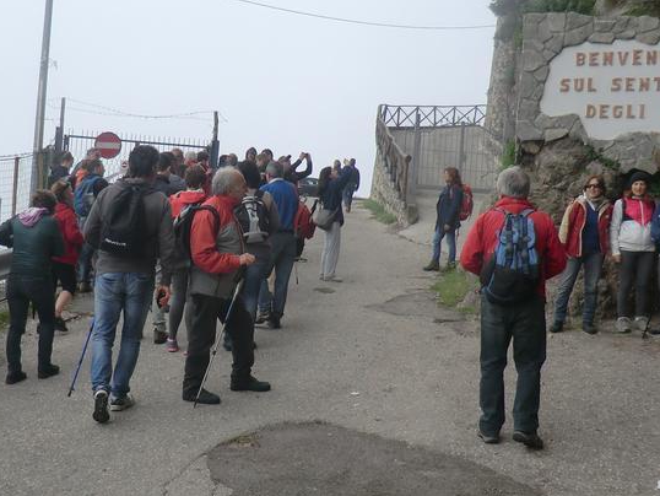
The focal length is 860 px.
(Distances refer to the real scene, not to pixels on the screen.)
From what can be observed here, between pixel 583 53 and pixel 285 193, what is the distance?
12.7ft

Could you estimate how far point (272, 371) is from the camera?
8090 millimetres

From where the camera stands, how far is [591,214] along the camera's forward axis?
9.72 meters

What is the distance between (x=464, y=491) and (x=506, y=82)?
25.3 m

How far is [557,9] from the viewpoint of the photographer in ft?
37.0

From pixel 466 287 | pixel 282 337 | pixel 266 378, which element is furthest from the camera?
pixel 466 287

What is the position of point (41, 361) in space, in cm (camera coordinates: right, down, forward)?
(-268, 105, 771)

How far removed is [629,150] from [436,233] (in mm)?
5238

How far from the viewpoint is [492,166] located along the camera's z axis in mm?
26717

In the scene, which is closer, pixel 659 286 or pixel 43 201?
pixel 43 201

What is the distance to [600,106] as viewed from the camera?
1054cm

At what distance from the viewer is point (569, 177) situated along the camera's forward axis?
34.7ft

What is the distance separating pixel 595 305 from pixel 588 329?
282mm

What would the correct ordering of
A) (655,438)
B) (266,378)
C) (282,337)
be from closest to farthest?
(655,438) → (266,378) → (282,337)

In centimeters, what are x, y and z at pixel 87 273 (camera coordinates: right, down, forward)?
(-352, 37, 1219)

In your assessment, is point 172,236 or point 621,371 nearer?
point 172,236

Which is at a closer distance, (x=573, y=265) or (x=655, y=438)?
(x=655, y=438)

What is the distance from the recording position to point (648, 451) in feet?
19.6

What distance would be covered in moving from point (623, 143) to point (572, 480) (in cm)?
602

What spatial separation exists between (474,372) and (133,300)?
3.43 meters

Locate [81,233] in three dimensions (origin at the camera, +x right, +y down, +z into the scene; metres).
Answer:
(-2.35, -0.13, 7.94)

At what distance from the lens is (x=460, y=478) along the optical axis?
530 centimetres

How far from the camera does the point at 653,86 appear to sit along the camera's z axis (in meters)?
10.5
